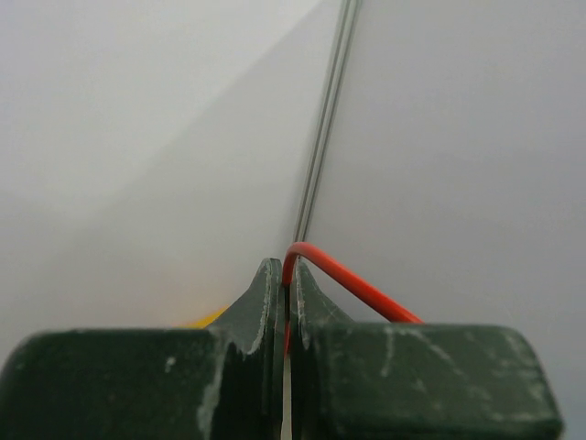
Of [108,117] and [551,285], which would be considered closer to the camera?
[108,117]

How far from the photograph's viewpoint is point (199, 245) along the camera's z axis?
2.706ft

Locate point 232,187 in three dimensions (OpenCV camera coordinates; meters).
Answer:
(-0.140, -0.078, 0.818)

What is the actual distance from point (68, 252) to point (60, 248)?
1.5cm

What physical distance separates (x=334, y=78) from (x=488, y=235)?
1.639 feet

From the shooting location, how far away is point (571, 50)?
1.846 ft

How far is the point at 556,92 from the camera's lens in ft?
1.914

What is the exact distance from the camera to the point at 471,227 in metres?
0.716

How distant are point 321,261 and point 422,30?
75.7 cm

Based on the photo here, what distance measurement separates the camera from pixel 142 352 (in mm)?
32

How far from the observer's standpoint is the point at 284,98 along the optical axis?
811 mm

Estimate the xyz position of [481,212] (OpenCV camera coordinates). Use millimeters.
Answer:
(365, -19, 697)

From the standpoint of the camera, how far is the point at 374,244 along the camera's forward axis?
0.884 meters

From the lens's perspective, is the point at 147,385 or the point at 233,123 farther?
the point at 233,123

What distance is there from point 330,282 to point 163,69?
2.227 feet

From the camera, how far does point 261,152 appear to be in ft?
2.737

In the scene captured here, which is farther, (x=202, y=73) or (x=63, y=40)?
(x=202, y=73)
